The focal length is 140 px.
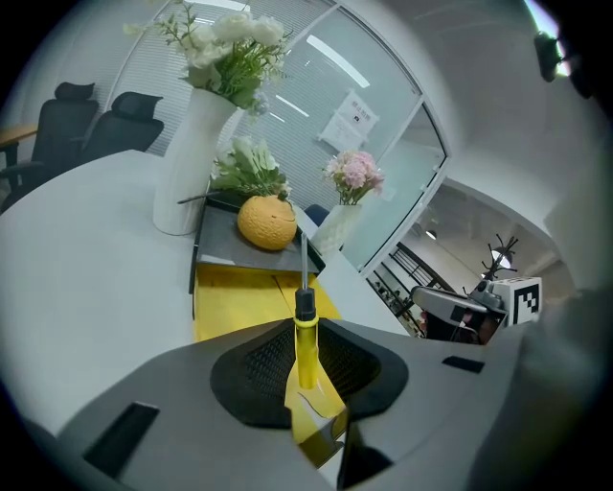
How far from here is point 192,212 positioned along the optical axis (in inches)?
8.28

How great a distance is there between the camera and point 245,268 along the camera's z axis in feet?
0.574

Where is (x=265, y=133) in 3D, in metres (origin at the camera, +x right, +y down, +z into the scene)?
(-0.268, -0.769, 0.808)

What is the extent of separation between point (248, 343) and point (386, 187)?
2.194m

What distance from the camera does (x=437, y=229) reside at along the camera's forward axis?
3.598 meters

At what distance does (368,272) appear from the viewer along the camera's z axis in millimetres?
1942

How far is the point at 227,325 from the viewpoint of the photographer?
152 millimetres

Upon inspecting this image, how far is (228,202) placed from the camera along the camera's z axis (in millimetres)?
249

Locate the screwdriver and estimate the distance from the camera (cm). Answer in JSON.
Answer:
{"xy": [305, 330], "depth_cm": 10.1}

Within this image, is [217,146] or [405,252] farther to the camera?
[405,252]

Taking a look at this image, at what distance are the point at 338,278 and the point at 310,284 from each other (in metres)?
0.189

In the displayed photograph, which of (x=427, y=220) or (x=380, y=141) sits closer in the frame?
(x=380, y=141)

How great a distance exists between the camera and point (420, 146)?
135.9cm

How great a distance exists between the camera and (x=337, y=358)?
0.077m

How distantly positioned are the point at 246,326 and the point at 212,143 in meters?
0.273

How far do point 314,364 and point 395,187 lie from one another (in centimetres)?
222.8

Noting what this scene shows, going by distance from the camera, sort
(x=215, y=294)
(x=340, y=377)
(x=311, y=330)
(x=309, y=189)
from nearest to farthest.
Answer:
(x=340, y=377) → (x=311, y=330) → (x=215, y=294) → (x=309, y=189)

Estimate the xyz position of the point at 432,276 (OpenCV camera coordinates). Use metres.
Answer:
(1.456, 0.331, 1.332)
